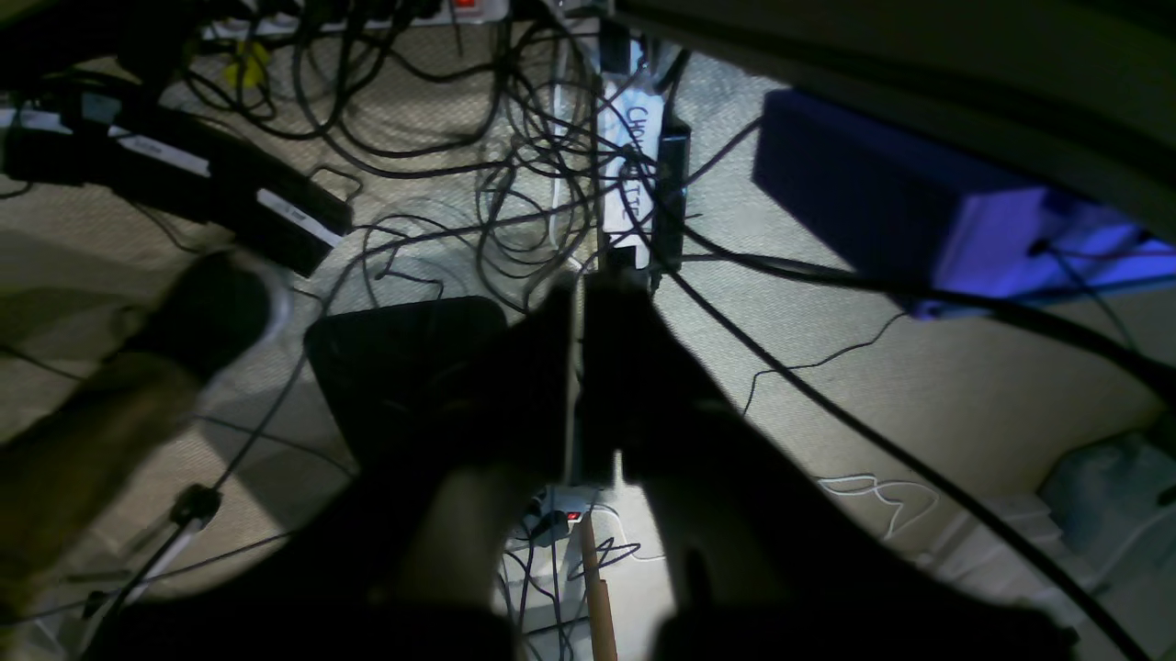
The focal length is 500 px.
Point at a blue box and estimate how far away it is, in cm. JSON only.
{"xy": [920, 211], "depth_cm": 14.0}
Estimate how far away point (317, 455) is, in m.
0.895
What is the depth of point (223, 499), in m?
0.924
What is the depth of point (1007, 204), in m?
0.127
